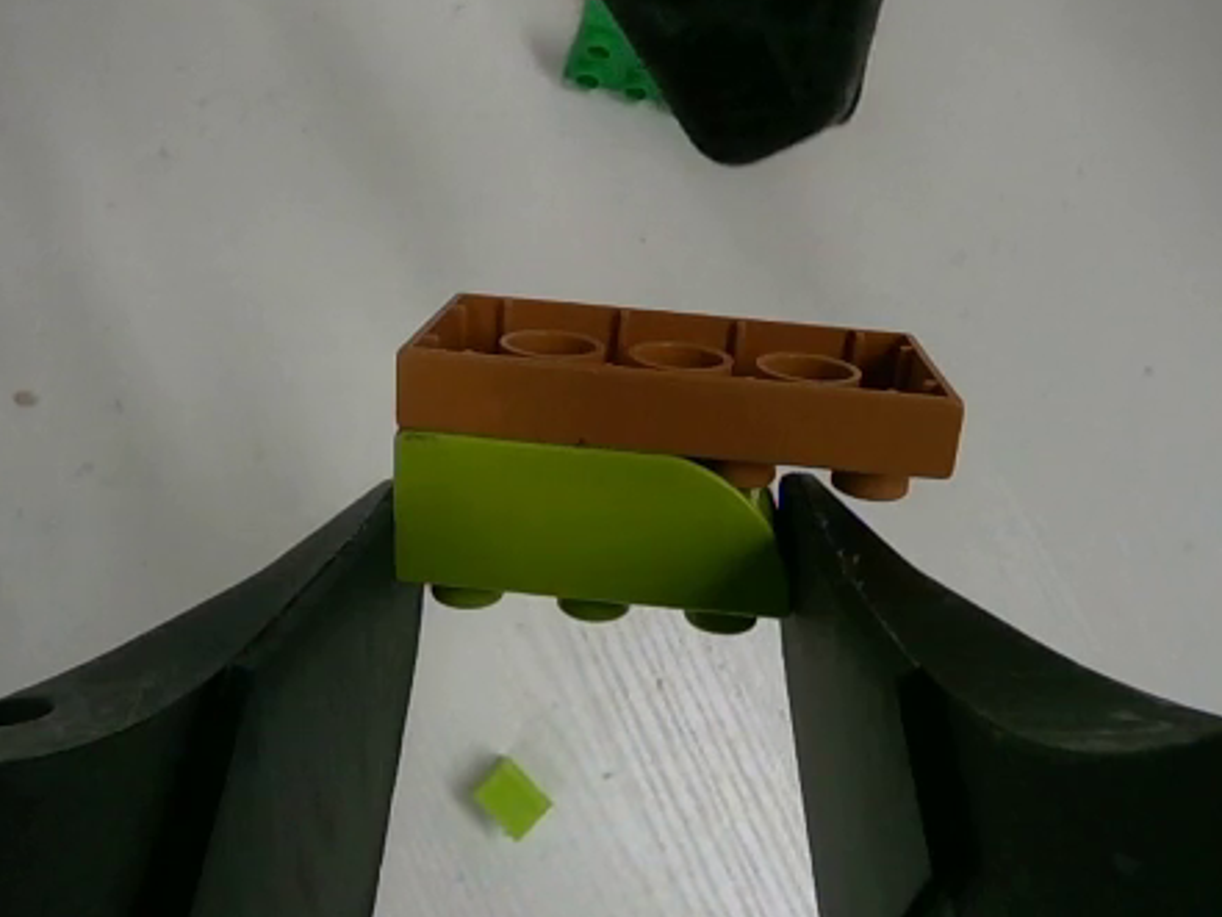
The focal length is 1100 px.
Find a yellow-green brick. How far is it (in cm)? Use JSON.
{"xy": [583, 513], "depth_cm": 12.7}
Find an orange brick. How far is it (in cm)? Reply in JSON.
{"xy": [677, 375], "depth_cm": 12.2}
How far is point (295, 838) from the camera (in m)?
0.094
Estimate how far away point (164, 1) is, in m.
0.329
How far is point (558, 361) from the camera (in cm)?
12.5
